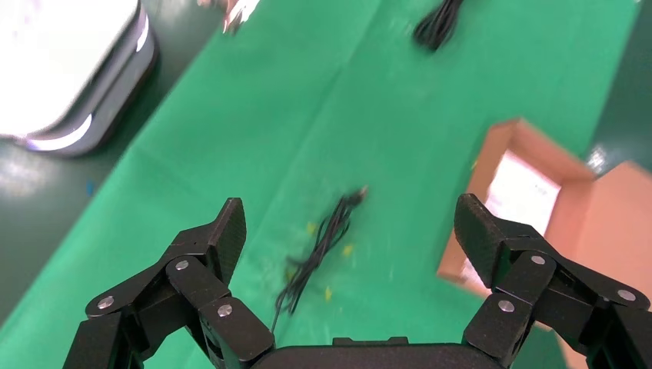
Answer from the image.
Say which is more distant from the camera: the spot at x=127, y=319 or the spot at x=633, y=217.
the spot at x=633, y=217
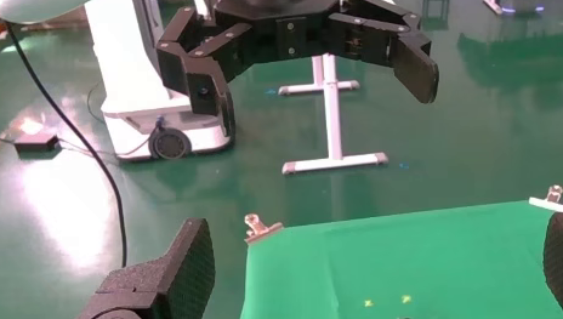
Say which is more distant from the camera: the spot at x=144, y=195 or the spot at x=553, y=267.
the spot at x=144, y=195
